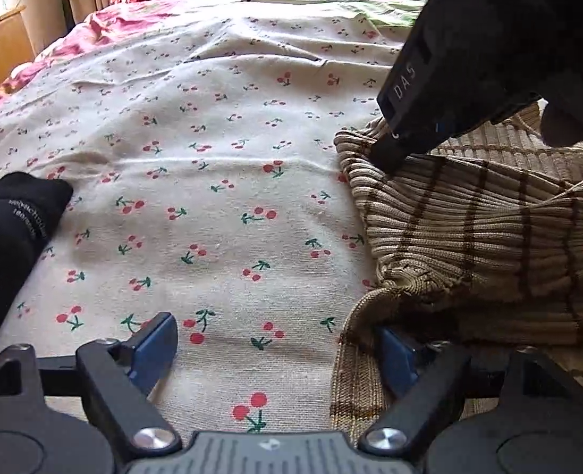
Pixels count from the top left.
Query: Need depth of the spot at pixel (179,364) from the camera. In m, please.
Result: 0.151m
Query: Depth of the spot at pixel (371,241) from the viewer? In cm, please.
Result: 18.5cm
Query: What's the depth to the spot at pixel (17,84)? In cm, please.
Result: 55.0cm
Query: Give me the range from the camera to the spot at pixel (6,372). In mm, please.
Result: 72mm
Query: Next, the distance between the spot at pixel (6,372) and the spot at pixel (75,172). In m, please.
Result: 0.213m
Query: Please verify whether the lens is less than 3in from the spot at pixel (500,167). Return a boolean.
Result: False
